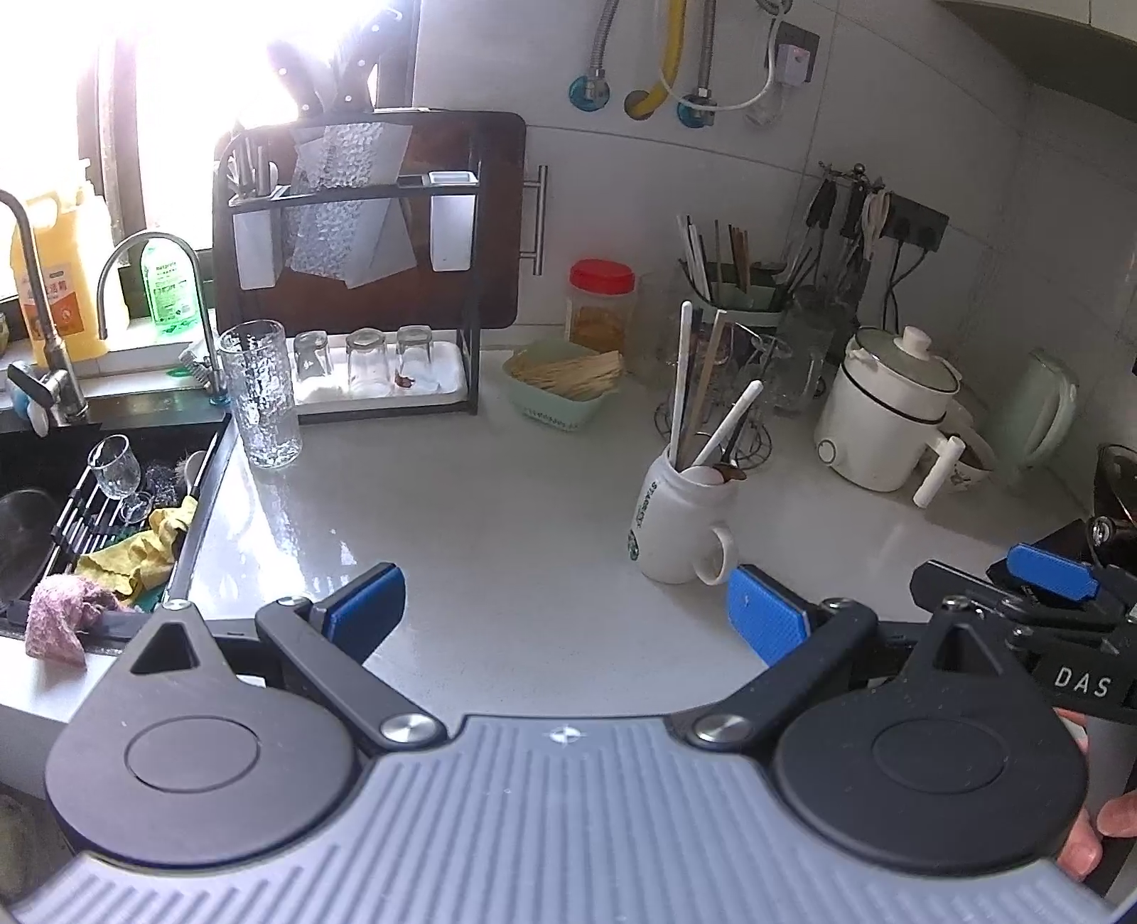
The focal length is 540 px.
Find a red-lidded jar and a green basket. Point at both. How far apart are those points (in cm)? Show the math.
Red-lidded jar: pixel (602, 286), depth ≈ 71.1 cm
Green basket: pixel (542, 406), depth ≈ 67.0 cm
Gap across the image ≈ 18.6 cm
Depth gap = 71.1 - 67.0 = 4.1 cm
Total distance = √(gap across the image² + depth gap²) = √(18.6² + 4.1²) = 19.0 cm
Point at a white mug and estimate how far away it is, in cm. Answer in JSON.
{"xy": [681, 537], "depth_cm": 48.1}
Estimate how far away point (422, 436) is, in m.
0.651
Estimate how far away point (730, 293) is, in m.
0.791
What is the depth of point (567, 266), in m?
0.776
